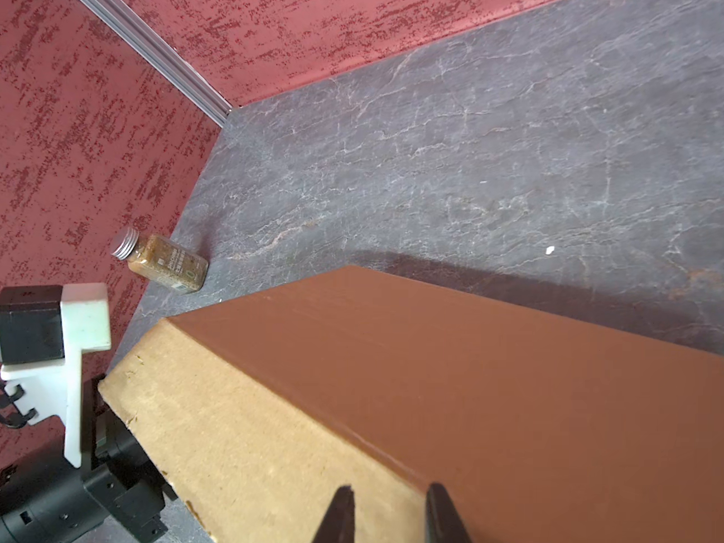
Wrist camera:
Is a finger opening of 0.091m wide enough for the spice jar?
yes
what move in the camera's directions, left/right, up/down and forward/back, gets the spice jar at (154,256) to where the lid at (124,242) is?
left 0.024m; up 0.015m; back 0.023m
